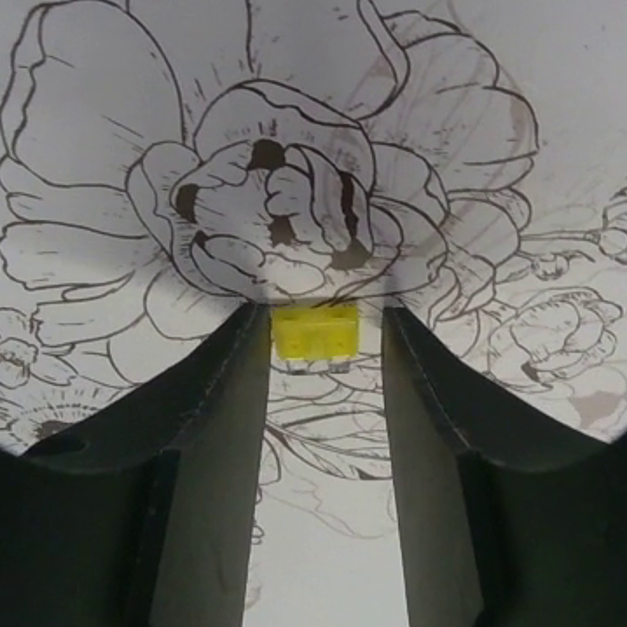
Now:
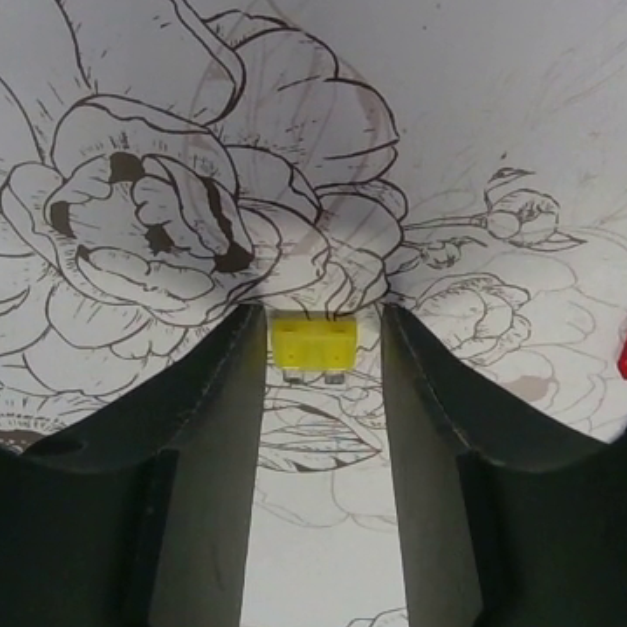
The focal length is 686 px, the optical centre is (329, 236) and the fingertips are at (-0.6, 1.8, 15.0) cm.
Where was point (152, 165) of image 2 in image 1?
[295, 155]
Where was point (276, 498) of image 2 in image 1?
[331, 507]
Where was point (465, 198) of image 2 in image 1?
[585, 213]
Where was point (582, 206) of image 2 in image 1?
out of view
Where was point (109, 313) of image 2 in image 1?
[210, 304]
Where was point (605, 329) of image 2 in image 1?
out of view
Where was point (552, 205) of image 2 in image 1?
out of view
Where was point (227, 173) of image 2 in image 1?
[367, 170]
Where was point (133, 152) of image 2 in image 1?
[279, 141]
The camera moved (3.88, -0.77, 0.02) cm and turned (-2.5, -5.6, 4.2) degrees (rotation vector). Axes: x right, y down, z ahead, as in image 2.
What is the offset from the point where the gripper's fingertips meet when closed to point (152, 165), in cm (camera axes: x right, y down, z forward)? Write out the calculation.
In image 1: (295, 155)
Lens distortion: small
Corrected for the turn = (295, 155) rotated by (2.5, 5.6, -4.2) degrees = (355, 125)
Shift in x = 355 - 152 = 203 px
Pixels from centre = 355 - 329 = 26 px
Depth = (focal length × move right - pixels from centre × move ahead) / shift = (686 × 3.88 - 26 × 0.02) / 203 = (2661.68 - 0.52) / 203 = 2661.16 / 203 = 13.1 cm
Right of the camera = (x - centre x) × depth / focal length = (152 - 329) × 13.1 / 686 = -3.4 cm
Down from the camera = (y - centre y) × depth / focal length = (165 - 236) × 13.1 / 686 = -1.4 cm
Offset = (right, down, depth) - fingertips = (-3.4, -1.4, 13.1) - (-0.6, 1.8, 15.0) = (-2.8, -3.2, -1.9) cm
Between the fingers? no
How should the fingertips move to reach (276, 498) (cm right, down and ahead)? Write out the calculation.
In image 1: (331, 507)
Lens distortion: small
Corrected for the turn = (331, 507) rotated by (2.5, 5.6, -4.2) degrees = (416, 471)
Shift in x = 416 - 276 = 140 px
Pixels from centre = 416 - 329 = 87 px
Depth = (focal length × move right - pixels from centre × move ahead) / shift = (686 × 3.88 - 87 × 0.02) / 140 = (2661.68 - 1.74) / 140 = 2659.94 / 140 = 19.0 cm
Right of the camera = (x - centre x) × depth / focal length = (276 - 329) × 19.0 / 686 = -1.5 cm
Down from the camera = (y - centre y) × depth / focal length = (498 - 236) × 19.0 / 686 = 7.3 cm
Offset = (right, down, depth) - fingertips = (-1.5, 7.3, 19.0) - (-0.6, 1.8, 15.0) = (-0.9, 5.5, 4.0) cm
Between the fingers? no
